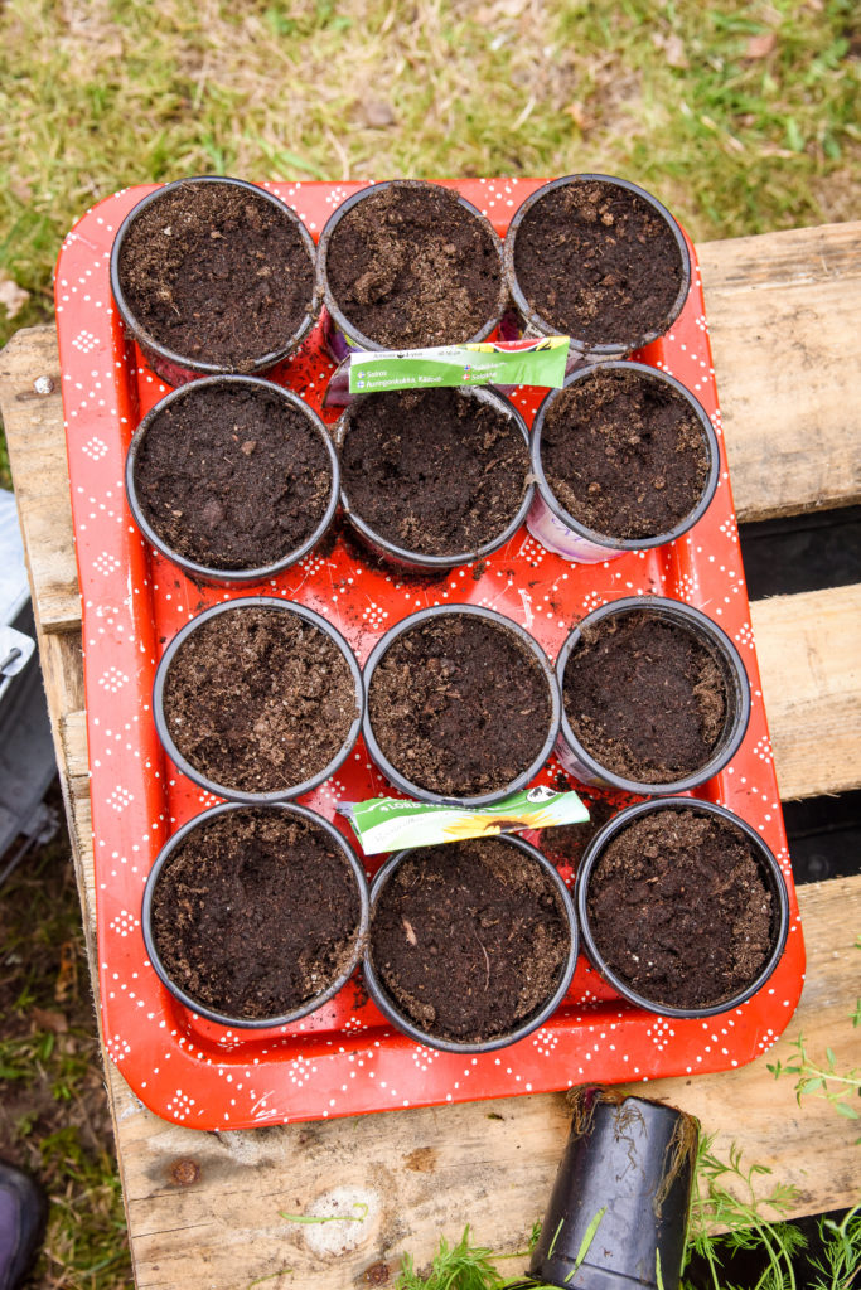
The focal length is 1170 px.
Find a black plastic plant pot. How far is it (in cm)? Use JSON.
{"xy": [245, 965], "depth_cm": 50.2}
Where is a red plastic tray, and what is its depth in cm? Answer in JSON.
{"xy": [359, 611], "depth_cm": 54.9}
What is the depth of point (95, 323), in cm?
53.9
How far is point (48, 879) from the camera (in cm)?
67.9
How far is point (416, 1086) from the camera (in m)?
0.512
